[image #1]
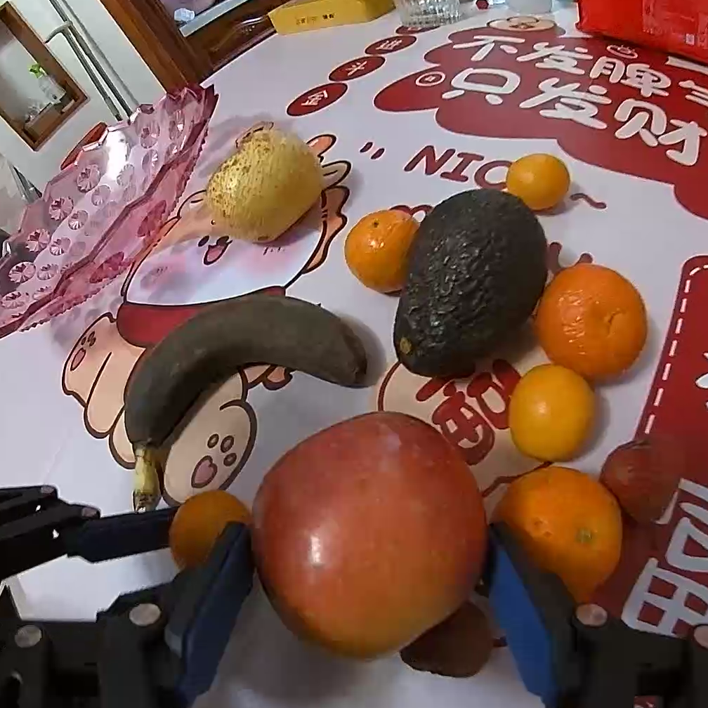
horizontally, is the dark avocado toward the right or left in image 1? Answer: right
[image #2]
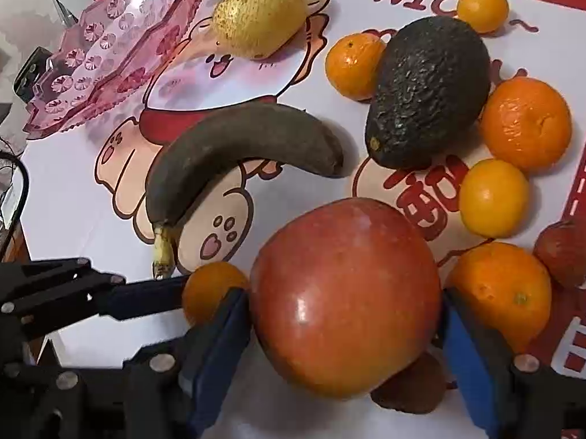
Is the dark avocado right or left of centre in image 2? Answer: right
